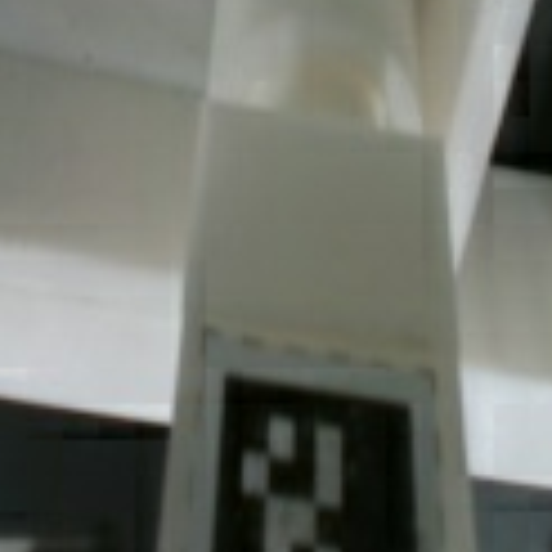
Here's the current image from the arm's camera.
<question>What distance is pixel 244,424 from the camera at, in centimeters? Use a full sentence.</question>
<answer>The depth of pixel 244,424 is 6.6 cm.</answer>
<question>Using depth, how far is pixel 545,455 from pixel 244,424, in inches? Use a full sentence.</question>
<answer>Going straight from pixel 545,455 to pixel 244,424 covers 3.4 in.</answer>
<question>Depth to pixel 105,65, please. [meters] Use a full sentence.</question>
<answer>In camera coordinates, pixel 105,65 has a depth of 0.128 m.</answer>
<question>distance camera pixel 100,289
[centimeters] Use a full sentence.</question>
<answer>Pixel 100,289 appears at a camera distance of 11.8 cm.</answer>
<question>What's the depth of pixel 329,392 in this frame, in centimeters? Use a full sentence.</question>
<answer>Pixel 329,392 lies at roughly 6.9 cm from the camera.</answer>
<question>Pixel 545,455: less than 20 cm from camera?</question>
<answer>Yes.</answer>
